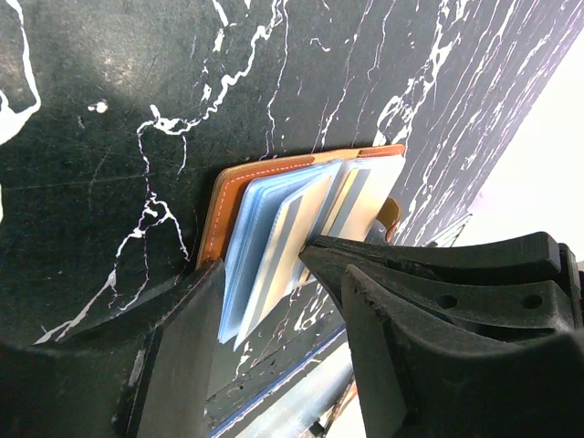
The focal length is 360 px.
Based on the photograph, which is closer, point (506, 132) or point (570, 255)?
point (570, 255)

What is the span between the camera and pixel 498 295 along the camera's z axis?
15.2 cm

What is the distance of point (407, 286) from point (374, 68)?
0.348 feet

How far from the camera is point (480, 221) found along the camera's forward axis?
734 mm

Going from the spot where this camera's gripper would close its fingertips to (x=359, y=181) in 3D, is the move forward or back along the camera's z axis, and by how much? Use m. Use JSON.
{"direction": "forward", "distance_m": 0.055}

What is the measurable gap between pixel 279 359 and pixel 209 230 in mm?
230

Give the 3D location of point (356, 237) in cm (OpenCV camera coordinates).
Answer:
(4.9, 1.1, 25.0)

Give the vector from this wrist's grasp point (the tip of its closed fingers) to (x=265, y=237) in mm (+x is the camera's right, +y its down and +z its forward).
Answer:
(-7, -12, 11)

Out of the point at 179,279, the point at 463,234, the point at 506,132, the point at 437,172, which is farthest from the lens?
the point at 463,234

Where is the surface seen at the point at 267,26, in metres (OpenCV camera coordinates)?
(-0.006, -0.061, 0.111)

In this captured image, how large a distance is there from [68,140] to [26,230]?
0.087 feet

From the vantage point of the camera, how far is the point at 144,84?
3.66 inches

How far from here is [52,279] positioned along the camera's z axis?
0.105 m

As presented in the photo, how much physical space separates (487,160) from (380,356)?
55.9 centimetres

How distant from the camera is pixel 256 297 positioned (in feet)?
0.610

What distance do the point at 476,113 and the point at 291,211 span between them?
28.6cm

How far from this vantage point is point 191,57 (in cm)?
9.9

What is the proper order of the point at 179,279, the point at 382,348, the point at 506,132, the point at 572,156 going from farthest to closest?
1. the point at 572,156
2. the point at 506,132
3. the point at 179,279
4. the point at 382,348

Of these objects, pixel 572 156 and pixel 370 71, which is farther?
pixel 572 156

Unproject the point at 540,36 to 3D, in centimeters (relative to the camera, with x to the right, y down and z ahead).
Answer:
(26.8, -19.3, 37.1)

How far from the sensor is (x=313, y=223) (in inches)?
7.51

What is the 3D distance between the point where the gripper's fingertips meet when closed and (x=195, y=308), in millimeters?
52

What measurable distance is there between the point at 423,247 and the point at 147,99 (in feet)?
0.511

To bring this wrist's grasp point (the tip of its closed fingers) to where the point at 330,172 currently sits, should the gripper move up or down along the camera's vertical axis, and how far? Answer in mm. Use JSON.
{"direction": "up", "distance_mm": 43}

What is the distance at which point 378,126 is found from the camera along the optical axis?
0.680 feet

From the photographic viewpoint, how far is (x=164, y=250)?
13.4 centimetres

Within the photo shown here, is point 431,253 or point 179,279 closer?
point 179,279
